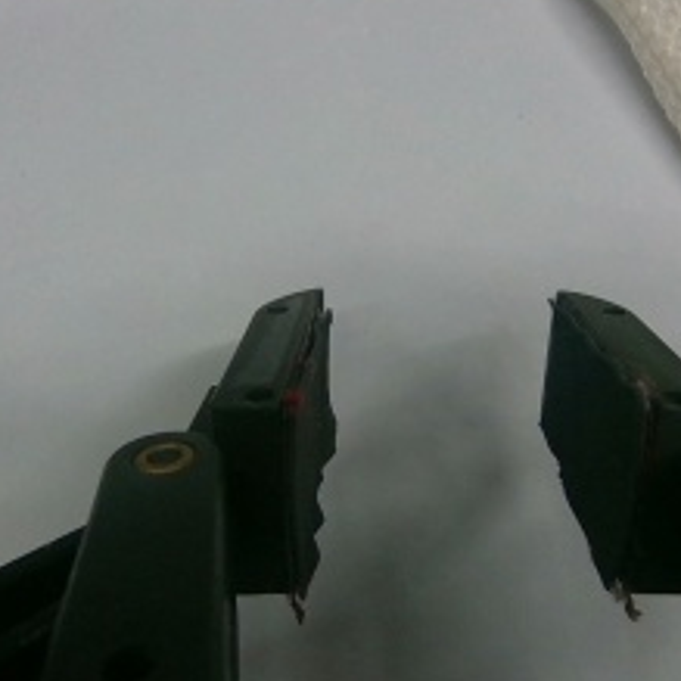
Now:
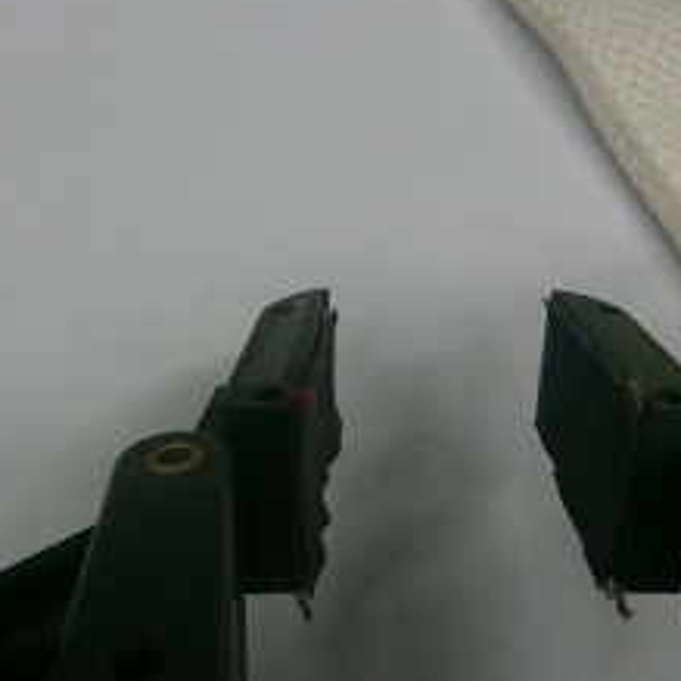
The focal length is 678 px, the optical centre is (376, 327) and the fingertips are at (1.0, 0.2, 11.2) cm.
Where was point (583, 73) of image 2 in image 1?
[643, 41]
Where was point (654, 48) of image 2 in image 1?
out of view
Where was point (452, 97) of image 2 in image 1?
[502, 66]
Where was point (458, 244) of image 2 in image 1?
[503, 221]
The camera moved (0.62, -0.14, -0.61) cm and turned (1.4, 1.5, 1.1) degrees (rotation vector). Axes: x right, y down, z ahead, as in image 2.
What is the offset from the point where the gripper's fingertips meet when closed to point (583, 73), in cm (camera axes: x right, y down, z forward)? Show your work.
In image 1: (643, 41)
Lens distortion: small
Corrected for the turn = (643, 41) rotated by (-1.4, -1.5, -1.1) degrees = (615, 58)
Parallax in x = 615 - 583 = 32 px
Pixels from centre = 615 - 376 = 239 px
Depth = (focal length · move right - pixels from centre · move ahead) / parallax = (678 · 0.62 - 239 · (-0.61)) / 32 = (420.36 - (-145.79)) / 32 = 566.15 / 32 = 17.7 cm
Right of the camera = (x - centre x) · depth / focal length = (583 - 376) · 17.7 / 678 = 5.4 cm
Down from the camera = (y - centre y) · depth / focal length = (73 - 327) · 17.7 / 678 = -6.6 cm
From the fingertips = (right, down, depth) - fingertips = (5.4, -6.6, 17.7) - (1.0, 0.2, 11.2) = (4.4, -6.8, 6.5) cm
Between the fingers? no
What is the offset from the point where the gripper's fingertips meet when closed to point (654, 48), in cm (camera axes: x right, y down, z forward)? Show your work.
In image 1: out of view, so can't triangulate
Depth ≈ 17.3 cm
Right of the camera = (x - centre x) · depth / focal length = (654 - 376) · 17.3 / 678 = 7.1 cm
Down from the camera = (y - centre y) · depth / focal length = (48 - 327) · 17.3 / 678 = -7.1 cm
From the fingertips = (right, down, depth) - fingertips = (7.1, -7.1, 17.3) - (1.0, 0.2, 11.2) = (6.1, -7.3, 6.1) cm
Between the fingers? no
